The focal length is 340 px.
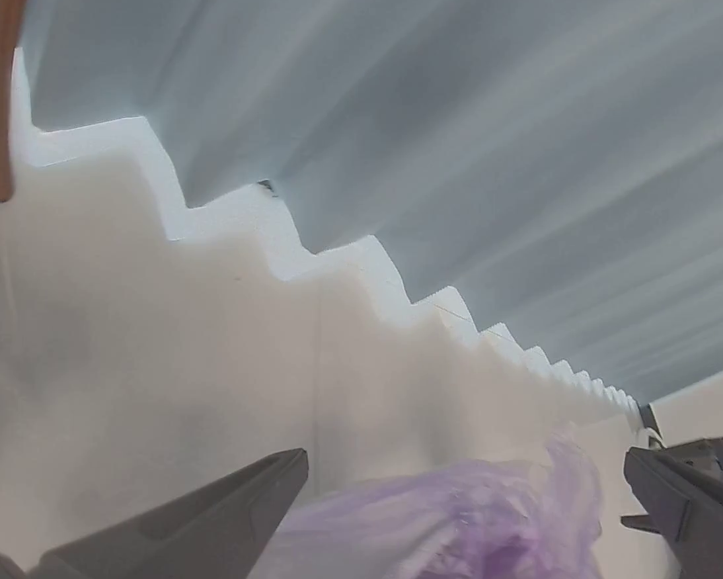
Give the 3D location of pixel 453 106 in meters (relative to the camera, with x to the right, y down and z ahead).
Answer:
(0.081, -0.179, 0.303)

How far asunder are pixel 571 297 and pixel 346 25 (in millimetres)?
681

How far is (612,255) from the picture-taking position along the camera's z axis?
495 mm

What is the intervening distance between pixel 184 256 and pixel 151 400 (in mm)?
167

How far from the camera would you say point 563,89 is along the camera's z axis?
1.096ft

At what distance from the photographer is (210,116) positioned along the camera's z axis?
12.78 inches

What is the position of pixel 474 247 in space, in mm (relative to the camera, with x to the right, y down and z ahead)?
(166, -63, 491)

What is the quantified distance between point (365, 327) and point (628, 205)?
1.620 ft

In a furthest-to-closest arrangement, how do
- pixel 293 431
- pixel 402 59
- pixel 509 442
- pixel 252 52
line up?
pixel 509 442 > pixel 293 431 > pixel 402 59 > pixel 252 52

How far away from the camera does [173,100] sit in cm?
36.3

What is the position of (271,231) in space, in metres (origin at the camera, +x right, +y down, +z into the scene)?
(-0.133, -0.083, 0.509)

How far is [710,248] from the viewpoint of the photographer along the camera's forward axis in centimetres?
46.3

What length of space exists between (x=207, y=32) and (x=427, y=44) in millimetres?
231

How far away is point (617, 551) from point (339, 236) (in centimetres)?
120.9

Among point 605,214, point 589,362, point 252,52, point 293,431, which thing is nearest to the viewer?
point 252,52

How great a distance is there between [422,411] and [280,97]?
0.470m

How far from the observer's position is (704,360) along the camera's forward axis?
1.027 meters

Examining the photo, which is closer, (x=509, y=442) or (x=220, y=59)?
(x=220, y=59)

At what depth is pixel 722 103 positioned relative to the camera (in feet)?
0.759

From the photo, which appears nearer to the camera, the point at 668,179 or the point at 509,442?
the point at 668,179

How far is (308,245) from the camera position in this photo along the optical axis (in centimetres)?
47.8

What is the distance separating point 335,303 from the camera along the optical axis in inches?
20.69

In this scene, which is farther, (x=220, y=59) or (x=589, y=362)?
(x=589, y=362)
